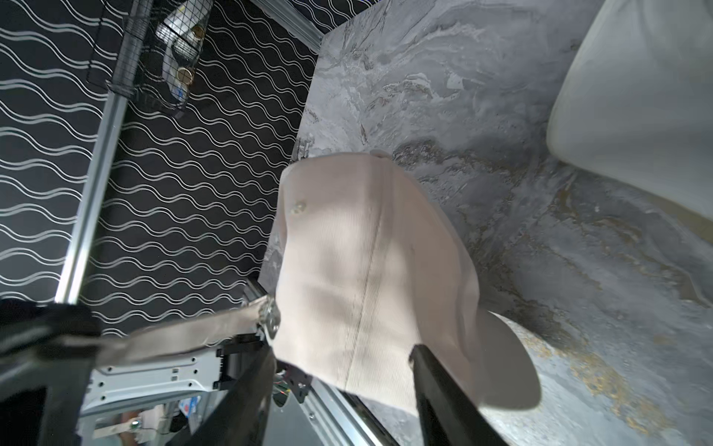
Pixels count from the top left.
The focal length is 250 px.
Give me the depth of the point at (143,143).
563mm.

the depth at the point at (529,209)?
276mm.

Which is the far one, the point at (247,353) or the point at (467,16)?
The point at (247,353).

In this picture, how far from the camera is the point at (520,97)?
305mm.

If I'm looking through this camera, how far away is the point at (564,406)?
229mm.

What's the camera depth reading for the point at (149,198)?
587mm.

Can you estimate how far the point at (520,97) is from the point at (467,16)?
170mm.

